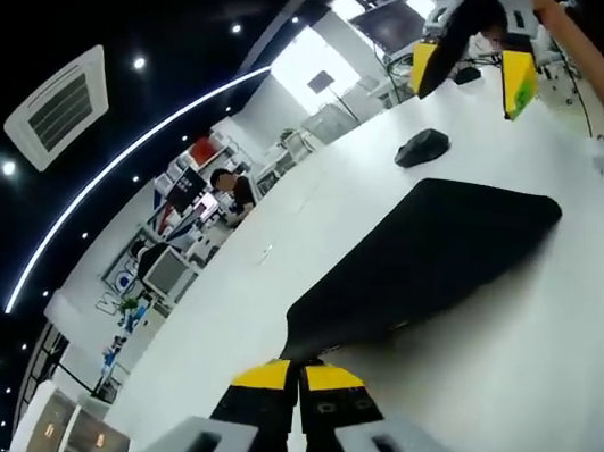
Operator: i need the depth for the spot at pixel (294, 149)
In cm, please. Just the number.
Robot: 374.1
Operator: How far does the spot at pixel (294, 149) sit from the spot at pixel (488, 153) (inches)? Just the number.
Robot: 146.4
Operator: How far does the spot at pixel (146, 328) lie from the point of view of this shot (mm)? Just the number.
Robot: 1931
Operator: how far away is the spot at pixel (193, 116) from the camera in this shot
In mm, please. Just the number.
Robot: 4356
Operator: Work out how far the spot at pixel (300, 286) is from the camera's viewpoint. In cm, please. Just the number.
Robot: 31.2
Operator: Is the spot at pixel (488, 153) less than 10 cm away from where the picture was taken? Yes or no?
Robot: No
